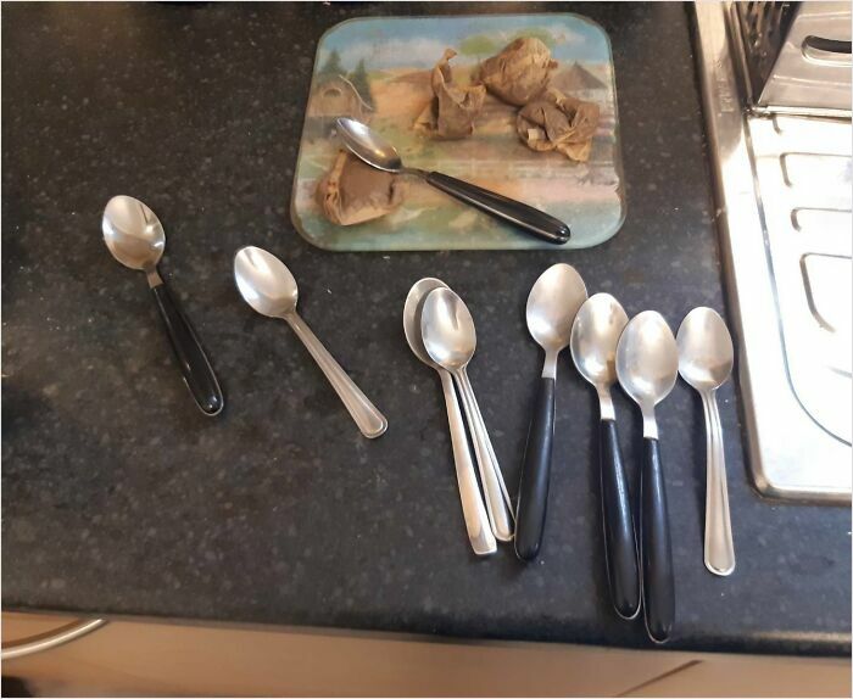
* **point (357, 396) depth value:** 0.487 meters
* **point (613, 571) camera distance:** 0.431 meters
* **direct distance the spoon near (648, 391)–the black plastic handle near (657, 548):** 0.082 meters
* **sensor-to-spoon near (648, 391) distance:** 0.475 meters
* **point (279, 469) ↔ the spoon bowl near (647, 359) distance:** 0.192 meters
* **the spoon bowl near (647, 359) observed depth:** 0.478 meters
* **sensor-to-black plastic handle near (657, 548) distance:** 0.430 meters
